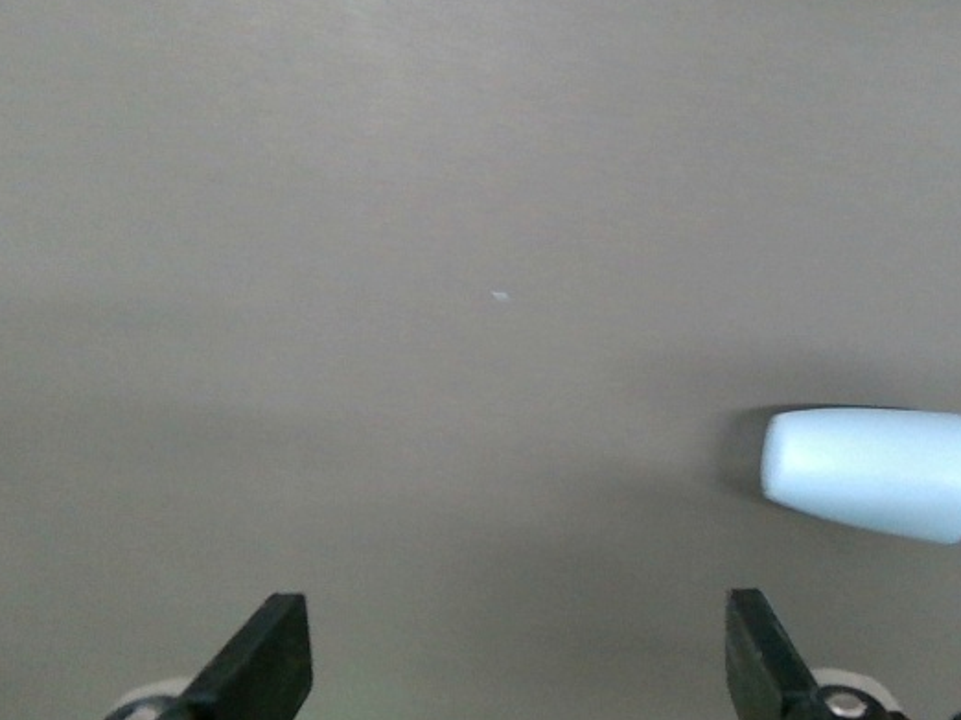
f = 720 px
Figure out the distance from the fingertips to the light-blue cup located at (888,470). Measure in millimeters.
299 mm
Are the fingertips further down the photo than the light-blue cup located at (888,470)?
yes
